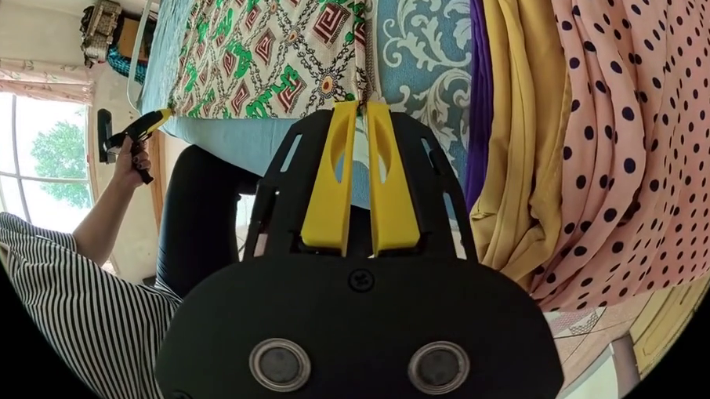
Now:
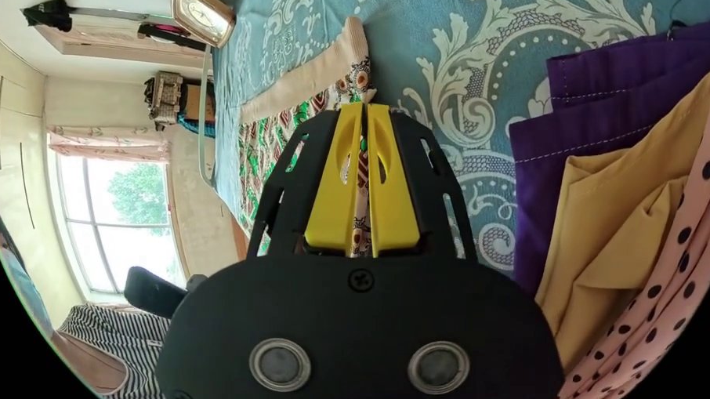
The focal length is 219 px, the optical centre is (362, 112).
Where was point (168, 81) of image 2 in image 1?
[108, 9]
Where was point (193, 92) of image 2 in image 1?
[130, 26]
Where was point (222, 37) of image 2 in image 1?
out of view
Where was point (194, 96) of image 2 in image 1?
[129, 32]
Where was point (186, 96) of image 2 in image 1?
[122, 28]
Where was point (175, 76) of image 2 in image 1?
[115, 6]
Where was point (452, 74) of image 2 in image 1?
out of view
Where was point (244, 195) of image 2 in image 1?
[180, 74]
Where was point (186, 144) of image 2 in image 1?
[110, 88]
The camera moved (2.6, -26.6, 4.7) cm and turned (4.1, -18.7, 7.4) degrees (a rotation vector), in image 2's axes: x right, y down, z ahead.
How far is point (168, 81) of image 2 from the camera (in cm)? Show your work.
Same point in image 1: (108, 9)
Lens distortion: too large to triangulate
Depth ≈ 197.8 cm
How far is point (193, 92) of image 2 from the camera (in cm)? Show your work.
Same point in image 1: (130, 26)
Lens distortion: too large to triangulate
Depth ≈ 228.8 cm
